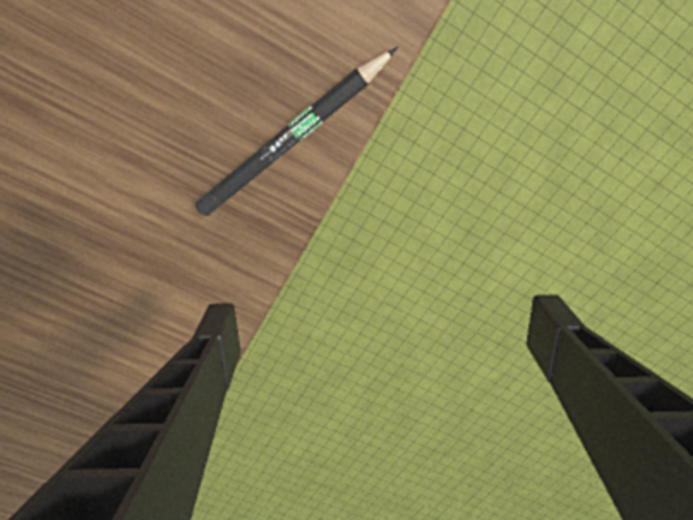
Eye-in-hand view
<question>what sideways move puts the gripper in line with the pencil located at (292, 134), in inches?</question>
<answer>It comes to 1.3 in to the left.</answer>
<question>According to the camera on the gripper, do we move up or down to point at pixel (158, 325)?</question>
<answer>It's down.</answer>
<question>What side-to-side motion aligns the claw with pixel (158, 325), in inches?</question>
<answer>Maybe 4.4 in to the left.</answer>
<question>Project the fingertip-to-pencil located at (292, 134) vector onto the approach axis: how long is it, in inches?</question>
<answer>Estimated 3.4 in.</answer>
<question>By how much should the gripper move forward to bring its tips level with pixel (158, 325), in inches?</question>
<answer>Estimated 3.9 in.</answer>
